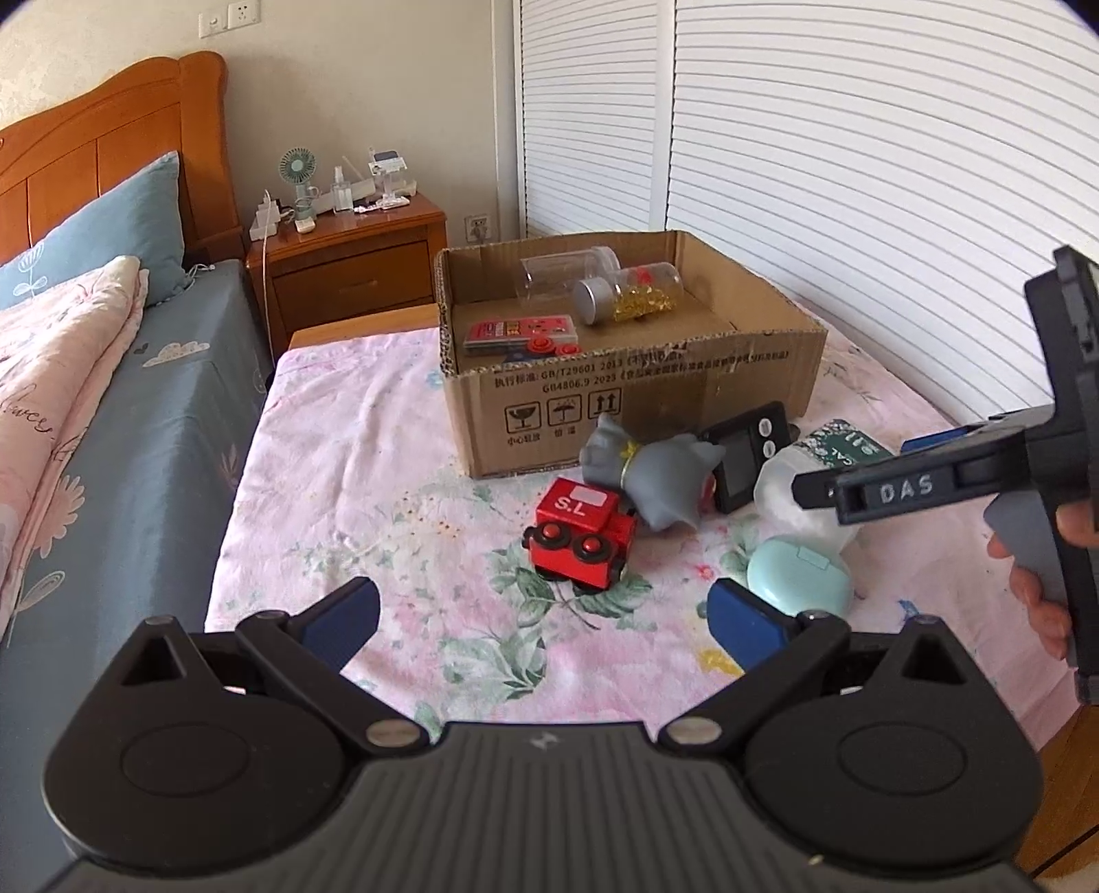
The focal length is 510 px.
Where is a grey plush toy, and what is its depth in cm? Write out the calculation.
Pixel: (661, 475)
Opposite edges: (583, 449), (702, 493)
Span in pixels = √((702 - 583)² + (493 - 449)²) = 127 px
Physical span ≈ 6.7 cm
Depth = focal length · physical span / span in pixels = 510 · 6.7 / 127 = 26.9 cm
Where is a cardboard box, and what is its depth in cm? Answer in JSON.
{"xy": [738, 348], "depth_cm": 28.9}
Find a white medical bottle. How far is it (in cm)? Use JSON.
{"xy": [837, 444], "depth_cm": 26.5}
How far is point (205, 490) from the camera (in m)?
0.52
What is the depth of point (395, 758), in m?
0.06
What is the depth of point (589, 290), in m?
0.40
